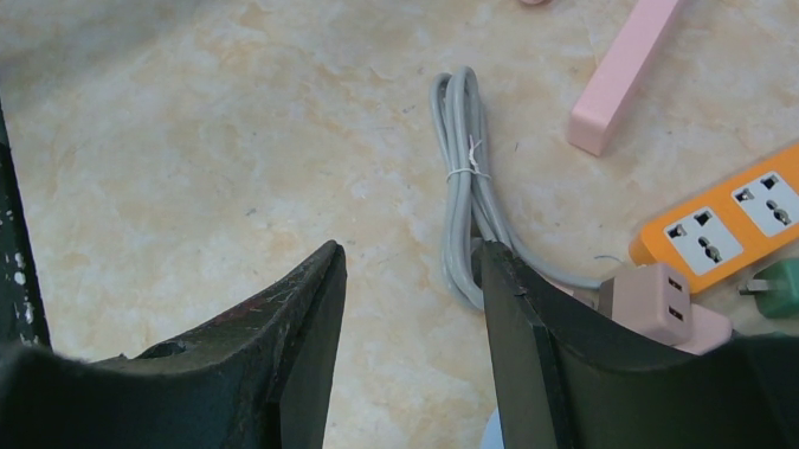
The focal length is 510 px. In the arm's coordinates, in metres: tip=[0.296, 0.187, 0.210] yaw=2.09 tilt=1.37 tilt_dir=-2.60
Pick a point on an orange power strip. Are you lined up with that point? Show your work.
Orange power strip: at (768, 204)
Going straight down, the gripper lands at: (454, 362)
Gap right in the image ≈ 0.196 m
Gap up in the image ≈ 0.083 m
Image right, in the arm's axes = (cos(yaw), sin(yaw)) = (cos(2.09), sin(2.09)) = (-0.496, 0.868)
Image up, in the arm's axes = (-sin(yaw), cos(yaw)) = (-0.868, -0.496)
Move = gap right × image right + gap up × image up = 0.196 × (-0.496, 0.868) + 0.083 × (-0.868, -0.496) = (-0.169, 0.129) m
Goal = tip + move = (0.296, 0.187) + (-0.169, 0.129) = (0.127, 0.316) m
Length of the move = √((-0.169)² + 0.129²) = 0.213 m
Lined up (within 0.02 m)? 0.213 ≥ 0.02, so no
